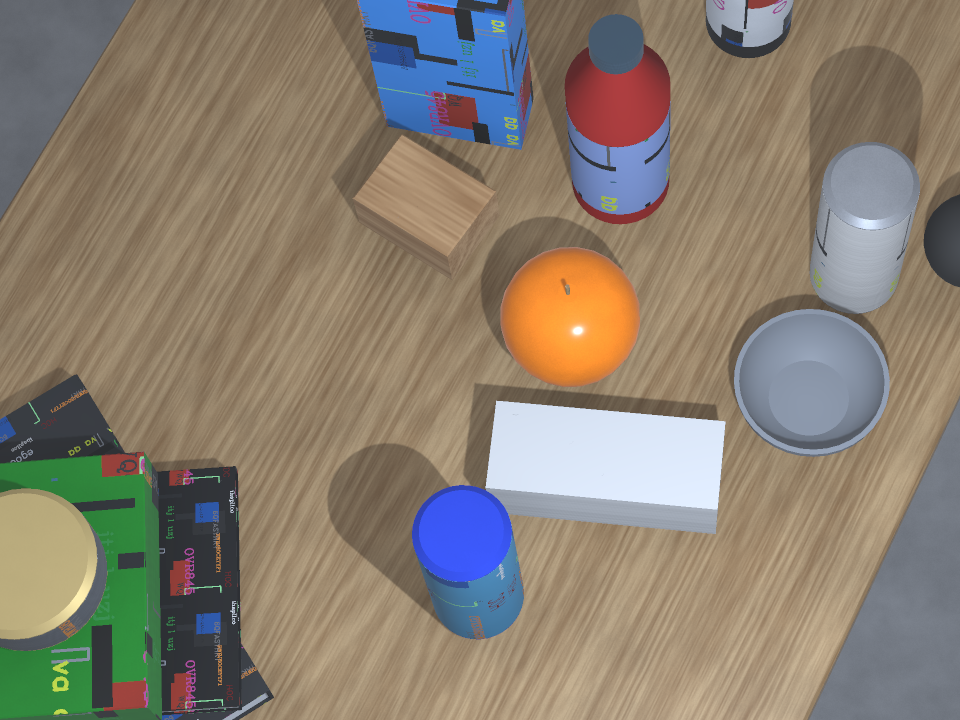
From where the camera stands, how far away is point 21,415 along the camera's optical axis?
145.6cm

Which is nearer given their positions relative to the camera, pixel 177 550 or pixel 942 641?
pixel 177 550

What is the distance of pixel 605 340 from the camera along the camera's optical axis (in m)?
1.402

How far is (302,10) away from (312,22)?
11 millimetres

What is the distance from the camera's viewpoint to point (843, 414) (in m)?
1.438

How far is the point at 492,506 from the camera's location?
129.7 cm

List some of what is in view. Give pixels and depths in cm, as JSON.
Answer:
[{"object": "bottle", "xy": [618, 123], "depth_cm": 137.0}, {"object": "can", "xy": [469, 561], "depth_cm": 128.8}]

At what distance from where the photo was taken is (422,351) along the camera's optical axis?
4.836 feet

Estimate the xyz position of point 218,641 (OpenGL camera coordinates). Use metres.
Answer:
(-0.148, -0.159, -1.389)

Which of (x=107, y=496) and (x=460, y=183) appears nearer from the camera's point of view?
(x=107, y=496)

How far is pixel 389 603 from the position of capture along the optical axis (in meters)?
1.421

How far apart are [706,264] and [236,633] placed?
1.178 ft

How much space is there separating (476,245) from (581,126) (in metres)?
0.136

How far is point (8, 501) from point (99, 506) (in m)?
0.056

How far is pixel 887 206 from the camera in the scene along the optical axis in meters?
1.341

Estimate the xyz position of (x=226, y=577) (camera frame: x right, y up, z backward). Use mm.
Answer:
(-145, -124, -1402)

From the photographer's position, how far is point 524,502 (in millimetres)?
1409

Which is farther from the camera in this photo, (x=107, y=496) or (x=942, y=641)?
(x=942, y=641)
